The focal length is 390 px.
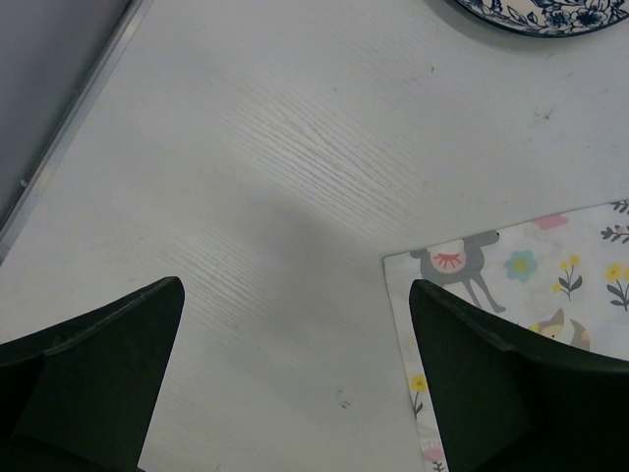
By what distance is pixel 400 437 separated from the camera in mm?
315

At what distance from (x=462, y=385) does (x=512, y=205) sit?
0.236 m

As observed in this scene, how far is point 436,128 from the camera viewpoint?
28.5cm

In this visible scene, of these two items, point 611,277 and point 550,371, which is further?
point 611,277

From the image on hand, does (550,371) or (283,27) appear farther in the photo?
(283,27)

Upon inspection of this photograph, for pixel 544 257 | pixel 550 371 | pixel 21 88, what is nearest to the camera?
pixel 550 371

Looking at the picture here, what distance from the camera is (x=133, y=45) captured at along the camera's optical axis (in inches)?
10.68

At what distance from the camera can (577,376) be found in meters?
0.056

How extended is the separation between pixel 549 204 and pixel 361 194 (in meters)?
0.148

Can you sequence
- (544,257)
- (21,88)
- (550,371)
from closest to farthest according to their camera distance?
(550,371) → (21,88) → (544,257)

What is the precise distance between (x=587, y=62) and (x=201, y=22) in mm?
285

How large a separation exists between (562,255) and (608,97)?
123 mm

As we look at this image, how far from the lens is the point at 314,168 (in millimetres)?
286

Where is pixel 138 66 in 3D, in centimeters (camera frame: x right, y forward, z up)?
(-12.4, 27.3, 12.6)

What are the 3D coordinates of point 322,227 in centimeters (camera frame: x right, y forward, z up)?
(0.9, 29.1, 1.1)

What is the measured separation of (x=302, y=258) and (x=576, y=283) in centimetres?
22.0

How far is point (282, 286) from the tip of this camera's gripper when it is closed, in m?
0.149

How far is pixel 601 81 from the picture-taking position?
28.5 centimetres

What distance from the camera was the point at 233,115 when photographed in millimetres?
279

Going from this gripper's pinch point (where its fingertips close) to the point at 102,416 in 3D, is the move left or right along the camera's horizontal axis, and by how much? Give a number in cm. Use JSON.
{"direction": "left", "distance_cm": 4.6}

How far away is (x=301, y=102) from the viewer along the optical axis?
28.0 centimetres

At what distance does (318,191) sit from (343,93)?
0.239 ft

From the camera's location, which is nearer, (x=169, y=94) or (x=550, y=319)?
(x=169, y=94)

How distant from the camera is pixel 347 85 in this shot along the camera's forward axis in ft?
0.916

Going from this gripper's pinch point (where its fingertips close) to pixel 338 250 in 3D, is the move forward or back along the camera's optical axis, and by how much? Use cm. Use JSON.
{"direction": "forward", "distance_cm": 14.5}

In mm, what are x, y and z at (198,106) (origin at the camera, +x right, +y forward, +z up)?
(-82, 277, 98)

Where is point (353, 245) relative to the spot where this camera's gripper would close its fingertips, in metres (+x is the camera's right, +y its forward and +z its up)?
(0.038, 0.144, 0.014)
